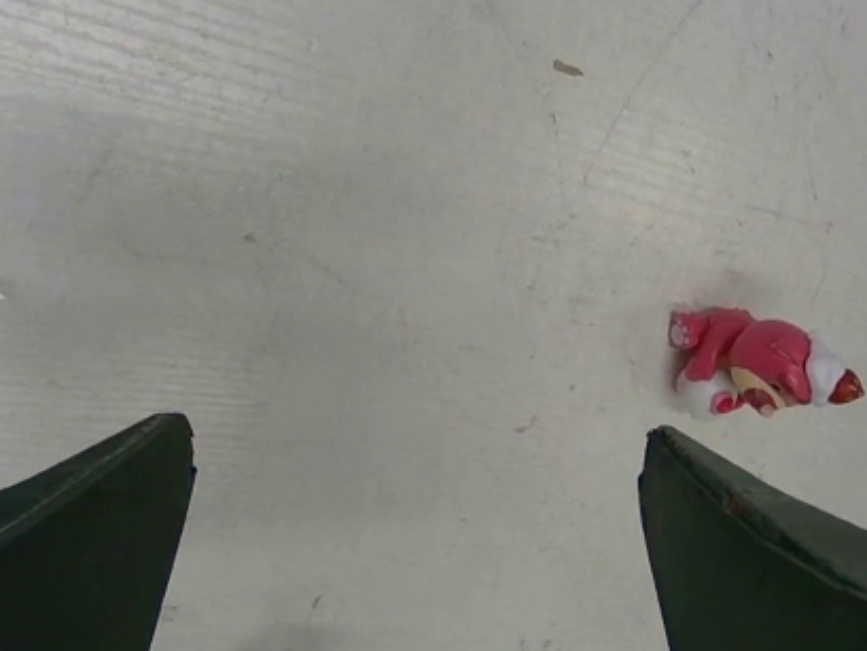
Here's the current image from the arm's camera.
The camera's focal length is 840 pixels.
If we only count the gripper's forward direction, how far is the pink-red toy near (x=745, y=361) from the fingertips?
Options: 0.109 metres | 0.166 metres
0.109 metres
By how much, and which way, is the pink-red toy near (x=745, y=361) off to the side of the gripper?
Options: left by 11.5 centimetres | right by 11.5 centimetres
right by 11.5 centimetres
